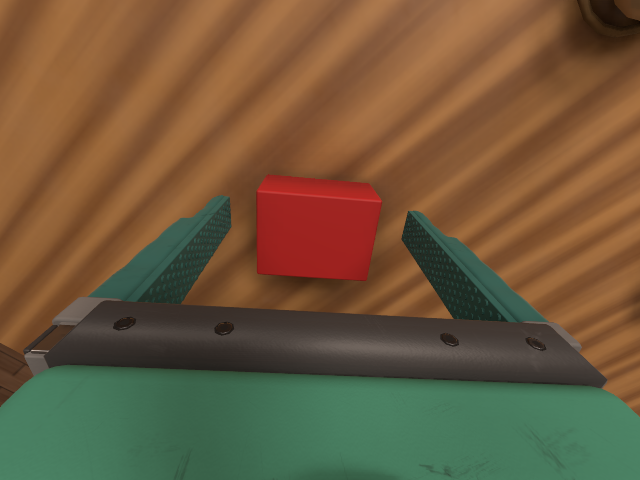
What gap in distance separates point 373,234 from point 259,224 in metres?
0.085

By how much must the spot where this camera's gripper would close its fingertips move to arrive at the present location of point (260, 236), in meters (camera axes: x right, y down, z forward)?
(-0.044, 0.013, 0.002)

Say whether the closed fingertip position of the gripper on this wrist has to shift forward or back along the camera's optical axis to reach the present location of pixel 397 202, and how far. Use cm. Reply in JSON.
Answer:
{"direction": "forward", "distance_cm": 4.5}

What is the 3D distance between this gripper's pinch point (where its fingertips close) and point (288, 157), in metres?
0.064

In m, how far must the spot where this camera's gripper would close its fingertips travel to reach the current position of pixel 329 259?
0.034

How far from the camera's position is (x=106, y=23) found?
0.628 feet

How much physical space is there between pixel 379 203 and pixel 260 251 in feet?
0.315

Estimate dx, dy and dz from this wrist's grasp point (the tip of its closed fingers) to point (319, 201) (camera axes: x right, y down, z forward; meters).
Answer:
(0.000, -0.012, -0.009)

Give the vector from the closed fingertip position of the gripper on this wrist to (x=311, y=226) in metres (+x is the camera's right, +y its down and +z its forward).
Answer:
(-0.006, 0.006, -0.001)

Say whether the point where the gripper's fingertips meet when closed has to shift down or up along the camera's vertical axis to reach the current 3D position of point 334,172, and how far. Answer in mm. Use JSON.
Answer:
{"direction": "up", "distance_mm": 42}

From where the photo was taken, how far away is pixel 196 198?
24.7 cm

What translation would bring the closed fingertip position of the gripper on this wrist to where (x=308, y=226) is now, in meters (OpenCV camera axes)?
(-0.008, 0.006, -0.001)

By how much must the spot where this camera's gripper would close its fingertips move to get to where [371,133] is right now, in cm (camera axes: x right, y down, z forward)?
(4.2, -7.0, 1.9)

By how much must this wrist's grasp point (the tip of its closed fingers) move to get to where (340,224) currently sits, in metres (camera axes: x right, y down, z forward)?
(0.016, 0.004, -0.001)

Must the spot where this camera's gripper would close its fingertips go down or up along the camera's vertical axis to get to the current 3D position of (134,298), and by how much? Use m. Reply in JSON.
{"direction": "down", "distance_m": 0.035}

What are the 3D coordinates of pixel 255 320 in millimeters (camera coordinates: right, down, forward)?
(-17, 21, 74)

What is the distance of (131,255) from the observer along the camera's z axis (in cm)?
27.0

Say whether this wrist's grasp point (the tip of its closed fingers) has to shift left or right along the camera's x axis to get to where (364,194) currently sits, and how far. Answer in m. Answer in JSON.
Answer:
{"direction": "right", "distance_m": 0.034}

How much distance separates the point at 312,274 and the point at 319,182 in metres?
0.075

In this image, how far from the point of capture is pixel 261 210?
0.200 m
